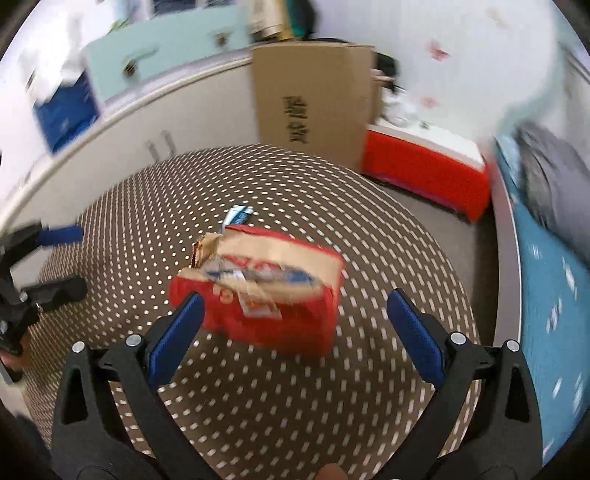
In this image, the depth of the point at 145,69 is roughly 514 mm.
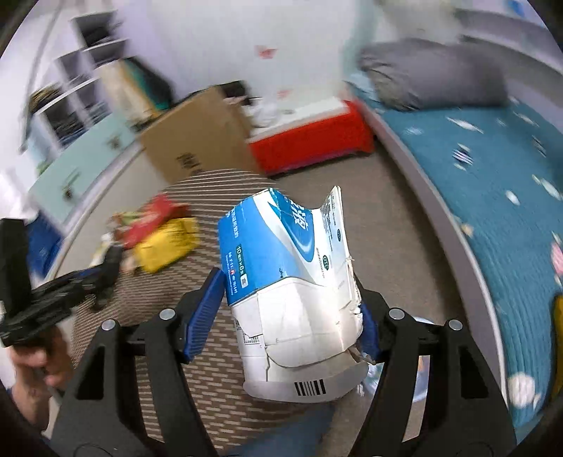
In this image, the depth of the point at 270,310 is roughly 85 mm.
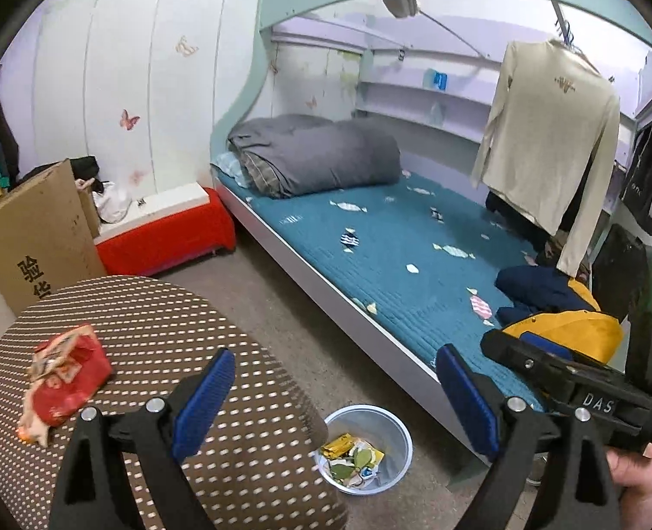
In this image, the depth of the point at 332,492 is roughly 144 mm.
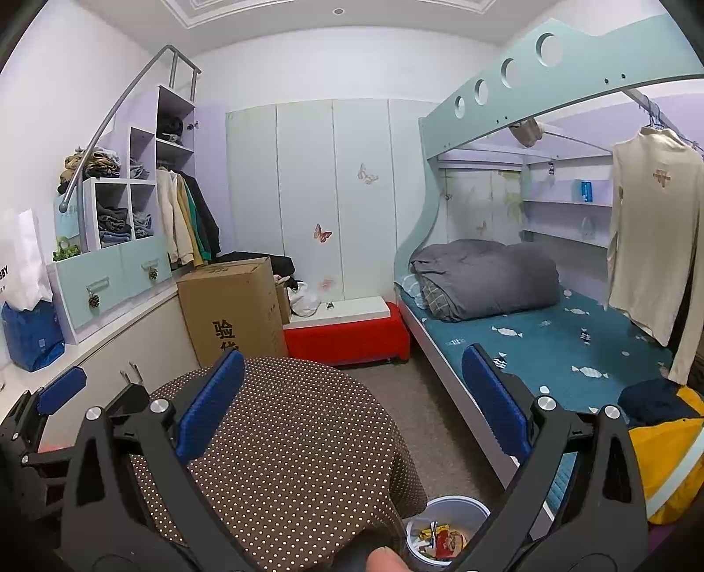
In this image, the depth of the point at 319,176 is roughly 1772 mm.
